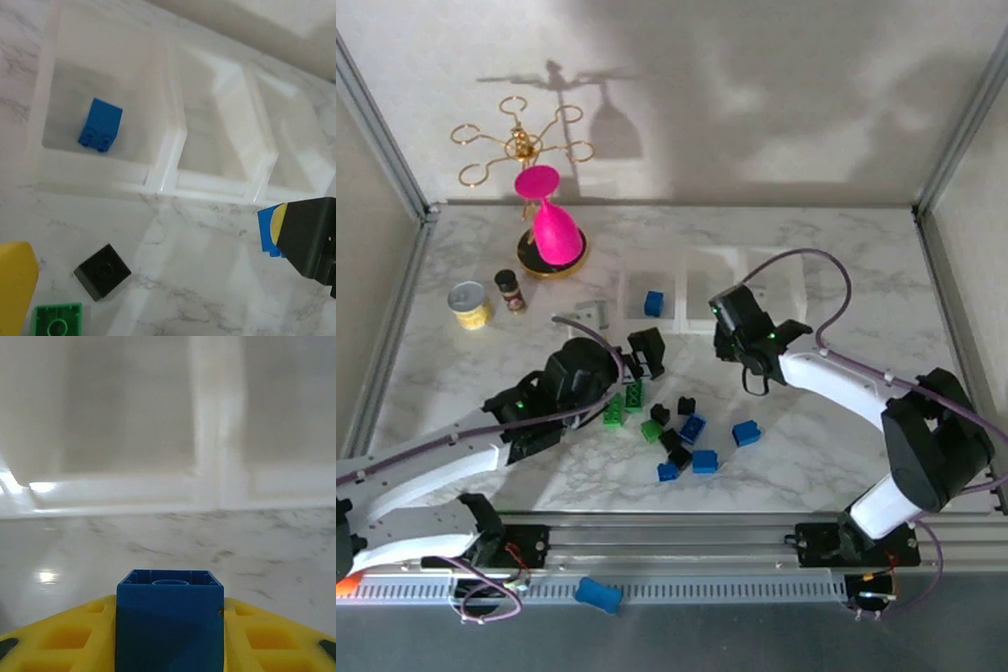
> Please estimate how far the tray at (162,181) lies ahead of the gripper tips along its pointing axis. Give it in m.
0.187 metres
> Find the left/right offset of the tray at (162,181) relative to the tips of the gripper. Give it in m.
Left 0.032 metres
